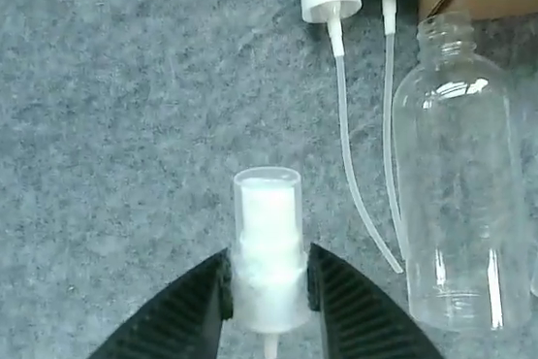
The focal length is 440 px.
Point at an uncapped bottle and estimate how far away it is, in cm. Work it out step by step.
Location: (455, 170)
Opposite edges: (445, 13), (473, 334)
Span in pixels = √((473 - 445)² + (334 - 13)²) = 322 px
True span ≈ 12.9 cm
Distance = focal length × true span / span in pixels = 440 × 12.9 / 322 = 17.6 cm
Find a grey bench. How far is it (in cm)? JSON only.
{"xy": [99, 112], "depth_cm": 19.2}
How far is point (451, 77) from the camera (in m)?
0.153
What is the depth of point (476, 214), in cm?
18.1
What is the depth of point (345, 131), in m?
0.183
